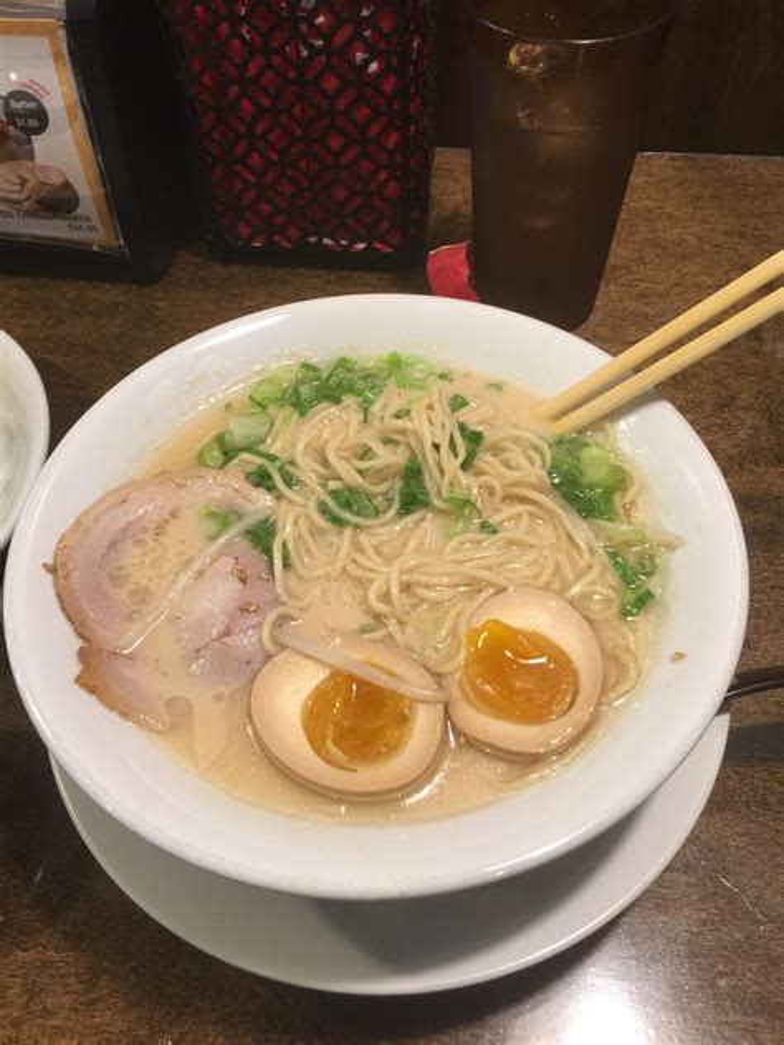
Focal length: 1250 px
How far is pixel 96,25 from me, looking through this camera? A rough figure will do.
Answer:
About 44 centimeters.
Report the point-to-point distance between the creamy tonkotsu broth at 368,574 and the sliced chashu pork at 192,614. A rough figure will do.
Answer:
About 5 centimeters.
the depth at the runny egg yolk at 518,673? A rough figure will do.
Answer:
About 35 centimeters.
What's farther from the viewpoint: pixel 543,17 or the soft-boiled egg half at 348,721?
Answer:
Pixel 543,17.
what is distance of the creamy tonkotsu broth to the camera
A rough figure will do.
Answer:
About 38 centimeters.
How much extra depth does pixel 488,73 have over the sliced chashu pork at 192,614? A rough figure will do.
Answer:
About 6 centimeters.
